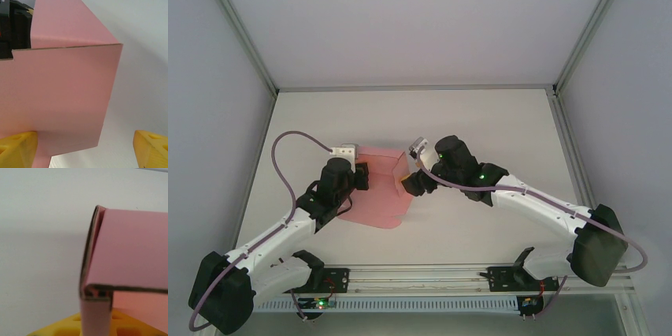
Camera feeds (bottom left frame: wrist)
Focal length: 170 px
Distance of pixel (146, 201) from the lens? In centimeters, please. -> Looks like 41.5 cm.
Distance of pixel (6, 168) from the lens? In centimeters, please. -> Looks like 38.2 cm.
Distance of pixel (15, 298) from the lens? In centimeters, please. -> Looks like 23.1 cm.
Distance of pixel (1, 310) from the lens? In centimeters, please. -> Looks like 22.0 cm.
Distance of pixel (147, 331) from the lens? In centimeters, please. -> Looks like 6.5 cm.
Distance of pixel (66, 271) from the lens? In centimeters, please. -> Looks like 26.7 cm.
